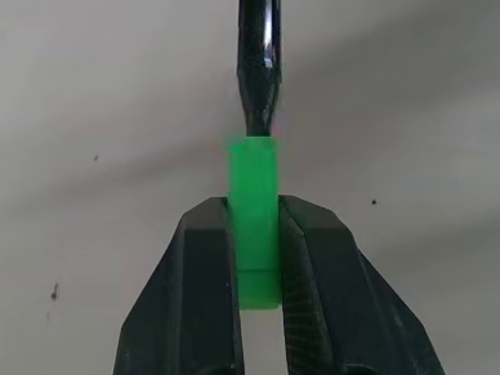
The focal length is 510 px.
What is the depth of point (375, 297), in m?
0.067
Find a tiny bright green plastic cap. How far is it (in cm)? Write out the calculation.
Position in the image: (255, 209)
Endpoints: (251, 137), (255, 308)
Apparent size = √((255 − 251)² + (308 − 137)²) = 171 px
Physical size ≈ 3.3 cm
Depth = focal length × physical size ÷ apparent size = 510 × 3.3 ÷ 171 = 9.8 cm
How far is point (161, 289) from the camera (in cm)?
7.0
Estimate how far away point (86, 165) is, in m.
0.220
